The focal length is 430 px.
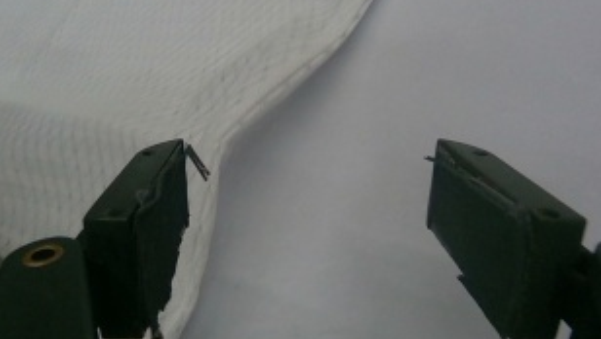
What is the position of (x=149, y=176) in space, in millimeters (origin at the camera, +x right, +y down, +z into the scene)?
(-29, 1, 81)

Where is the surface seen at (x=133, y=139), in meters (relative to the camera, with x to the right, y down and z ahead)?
(-0.080, -0.015, 0.199)

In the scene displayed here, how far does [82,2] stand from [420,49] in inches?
8.47

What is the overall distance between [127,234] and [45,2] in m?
0.279

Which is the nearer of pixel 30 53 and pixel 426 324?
pixel 426 324

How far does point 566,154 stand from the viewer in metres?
0.157

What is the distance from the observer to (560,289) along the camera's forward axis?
0.239 feet

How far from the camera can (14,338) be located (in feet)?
0.168

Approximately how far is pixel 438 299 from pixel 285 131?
89mm

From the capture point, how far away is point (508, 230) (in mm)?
75

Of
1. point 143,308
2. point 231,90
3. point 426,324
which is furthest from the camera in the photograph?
point 231,90

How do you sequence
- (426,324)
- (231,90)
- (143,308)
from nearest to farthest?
1. (143,308)
2. (426,324)
3. (231,90)

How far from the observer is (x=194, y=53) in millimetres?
220

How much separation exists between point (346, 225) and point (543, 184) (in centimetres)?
7.0

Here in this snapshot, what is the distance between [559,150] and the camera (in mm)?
158

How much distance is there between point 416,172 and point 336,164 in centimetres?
3.1

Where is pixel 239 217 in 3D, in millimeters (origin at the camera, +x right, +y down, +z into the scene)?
(-25, 19, 175)

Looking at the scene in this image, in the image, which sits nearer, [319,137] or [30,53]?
[319,137]

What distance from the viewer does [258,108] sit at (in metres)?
0.189

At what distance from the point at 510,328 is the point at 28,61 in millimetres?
284

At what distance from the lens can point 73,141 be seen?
0.678 feet

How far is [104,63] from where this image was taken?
0.761 ft
